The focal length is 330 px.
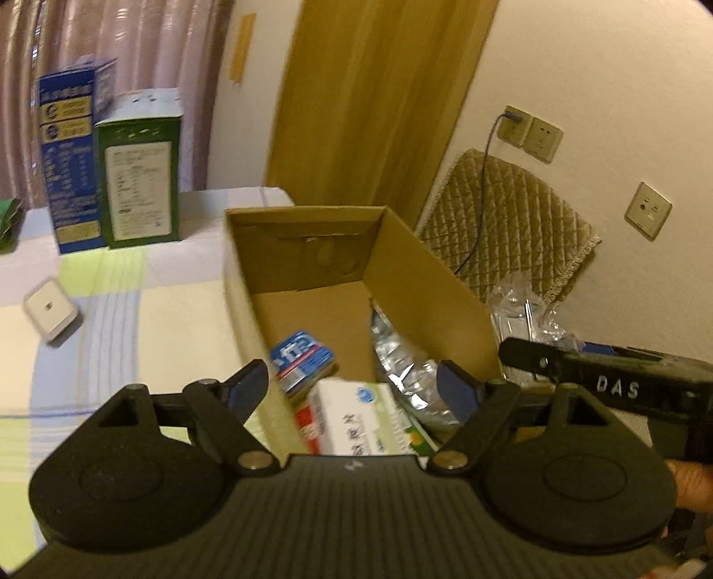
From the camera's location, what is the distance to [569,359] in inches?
5.91

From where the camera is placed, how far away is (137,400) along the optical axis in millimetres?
75

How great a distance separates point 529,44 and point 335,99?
0.510 m

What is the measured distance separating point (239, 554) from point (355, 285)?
18.41 inches

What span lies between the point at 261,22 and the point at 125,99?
45.9 centimetres

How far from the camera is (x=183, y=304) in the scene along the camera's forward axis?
38.5 centimetres

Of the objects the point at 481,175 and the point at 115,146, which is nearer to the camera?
the point at 115,146

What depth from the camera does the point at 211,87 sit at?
3.592 feet

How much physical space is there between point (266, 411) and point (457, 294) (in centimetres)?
22.2

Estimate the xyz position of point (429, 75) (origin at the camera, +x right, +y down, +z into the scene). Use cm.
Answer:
(18.3, -50.9, 68.2)

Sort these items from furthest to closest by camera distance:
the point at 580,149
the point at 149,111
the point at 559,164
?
the point at 559,164 → the point at 580,149 → the point at 149,111

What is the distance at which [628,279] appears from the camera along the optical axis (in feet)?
1.687

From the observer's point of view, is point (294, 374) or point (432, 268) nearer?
point (294, 374)

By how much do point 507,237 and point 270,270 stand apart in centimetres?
53.8

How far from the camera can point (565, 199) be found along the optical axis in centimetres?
61.2

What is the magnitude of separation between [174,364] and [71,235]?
0.942 ft

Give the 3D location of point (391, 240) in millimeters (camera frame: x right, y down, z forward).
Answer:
(49, -58, 433)

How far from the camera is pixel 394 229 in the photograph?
0.424 metres

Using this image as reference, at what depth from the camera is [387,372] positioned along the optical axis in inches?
12.82

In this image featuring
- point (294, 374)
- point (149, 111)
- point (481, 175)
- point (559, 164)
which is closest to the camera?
point (294, 374)

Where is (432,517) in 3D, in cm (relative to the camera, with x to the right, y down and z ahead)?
(1.3, 3.9, 4.5)

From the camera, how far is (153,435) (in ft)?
0.196

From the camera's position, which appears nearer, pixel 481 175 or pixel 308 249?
pixel 308 249
